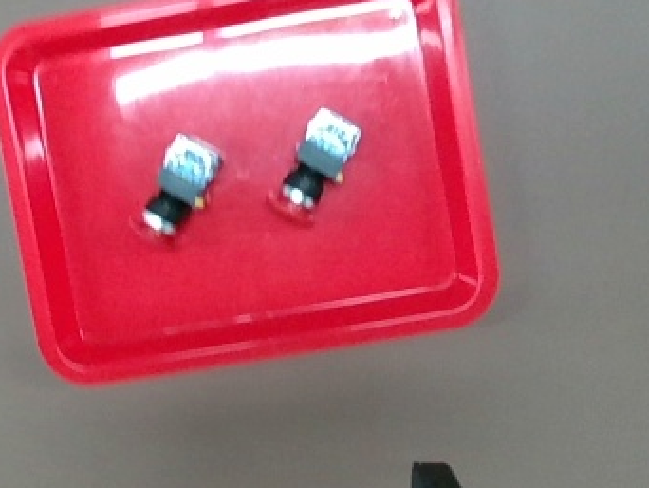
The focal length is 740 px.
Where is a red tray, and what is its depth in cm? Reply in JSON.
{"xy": [230, 67], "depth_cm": 53.7}
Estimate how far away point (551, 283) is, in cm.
53.9
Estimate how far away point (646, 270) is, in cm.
53.5
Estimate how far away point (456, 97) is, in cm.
50.8
